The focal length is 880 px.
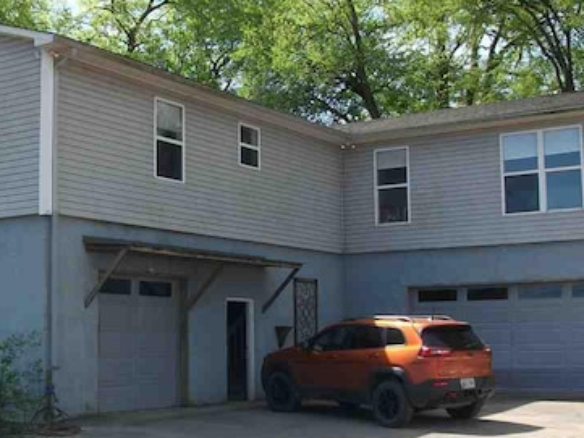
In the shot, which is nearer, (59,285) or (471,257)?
(59,285)

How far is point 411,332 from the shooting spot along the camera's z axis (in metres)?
13.3

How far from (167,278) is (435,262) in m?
6.71

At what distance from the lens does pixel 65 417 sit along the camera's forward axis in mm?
12865

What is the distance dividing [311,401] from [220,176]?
4556 millimetres

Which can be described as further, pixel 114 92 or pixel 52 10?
pixel 52 10

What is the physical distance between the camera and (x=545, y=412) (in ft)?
49.7

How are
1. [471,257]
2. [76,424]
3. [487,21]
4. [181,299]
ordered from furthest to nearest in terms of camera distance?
[487,21], [471,257], [181,299], [76,424]

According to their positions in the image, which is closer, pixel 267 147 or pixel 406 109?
pixel 267 147

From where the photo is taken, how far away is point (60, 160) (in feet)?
44.1

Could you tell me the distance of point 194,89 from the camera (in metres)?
15.9

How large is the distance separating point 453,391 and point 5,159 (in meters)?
7.79

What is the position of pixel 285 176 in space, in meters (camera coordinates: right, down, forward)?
(-0.14, -0.89, 18.85)

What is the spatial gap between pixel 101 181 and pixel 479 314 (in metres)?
9.13

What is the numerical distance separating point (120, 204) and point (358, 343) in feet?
14.7

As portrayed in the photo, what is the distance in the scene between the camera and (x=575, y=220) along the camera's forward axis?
59.9ft

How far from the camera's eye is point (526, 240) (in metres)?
18.7

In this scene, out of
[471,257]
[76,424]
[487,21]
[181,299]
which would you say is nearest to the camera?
[76,424]

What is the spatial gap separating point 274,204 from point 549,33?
18467 mm

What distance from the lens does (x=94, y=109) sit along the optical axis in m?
14.2

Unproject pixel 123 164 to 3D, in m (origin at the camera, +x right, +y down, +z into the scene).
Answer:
(-2.81, -0.92, 14.66)

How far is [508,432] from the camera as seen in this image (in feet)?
42.0

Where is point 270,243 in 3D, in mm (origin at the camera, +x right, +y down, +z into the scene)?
(-434, 499, 18058)
